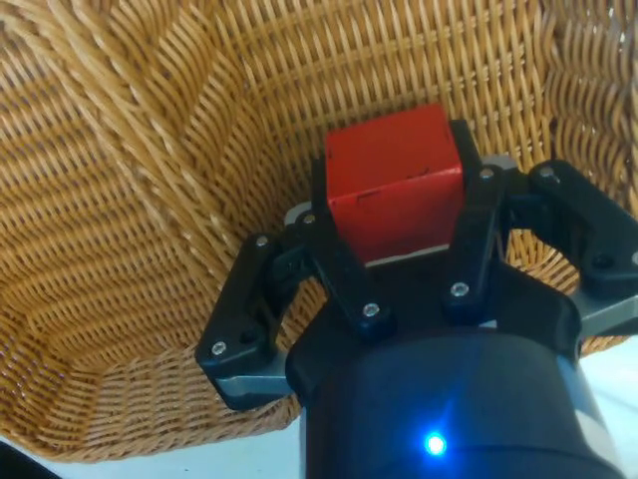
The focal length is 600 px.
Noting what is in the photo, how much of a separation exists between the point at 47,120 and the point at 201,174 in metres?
0.095

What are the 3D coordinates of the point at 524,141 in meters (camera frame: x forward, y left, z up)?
(0.294, -0.098, 0.053)

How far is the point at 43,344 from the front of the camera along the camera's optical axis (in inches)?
16.02

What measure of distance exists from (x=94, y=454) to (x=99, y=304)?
105mm

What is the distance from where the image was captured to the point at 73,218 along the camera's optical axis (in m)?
0.330

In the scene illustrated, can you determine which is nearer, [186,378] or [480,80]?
[480,80]

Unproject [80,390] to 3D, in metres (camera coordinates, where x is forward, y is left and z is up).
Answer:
(0.422, 0.166, -0.097)

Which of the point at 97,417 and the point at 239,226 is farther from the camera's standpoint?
the point at 97,417

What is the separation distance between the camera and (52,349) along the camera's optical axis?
41.1cm

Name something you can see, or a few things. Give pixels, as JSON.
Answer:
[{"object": "cube", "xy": [394, 179]}]

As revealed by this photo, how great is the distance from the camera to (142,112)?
8.66 inches

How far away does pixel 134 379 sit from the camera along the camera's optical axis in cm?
42.1

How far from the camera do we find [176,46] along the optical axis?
0.231 metres

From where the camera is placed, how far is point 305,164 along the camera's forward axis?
0.299m

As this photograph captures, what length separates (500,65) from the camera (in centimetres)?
26.7

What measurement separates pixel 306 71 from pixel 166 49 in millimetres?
63

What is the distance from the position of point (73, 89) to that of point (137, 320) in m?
0.204

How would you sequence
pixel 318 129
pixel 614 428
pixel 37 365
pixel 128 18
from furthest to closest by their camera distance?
pixel 614 428 > pixel 37 365 > pixel 318 129 > pixel 128 18
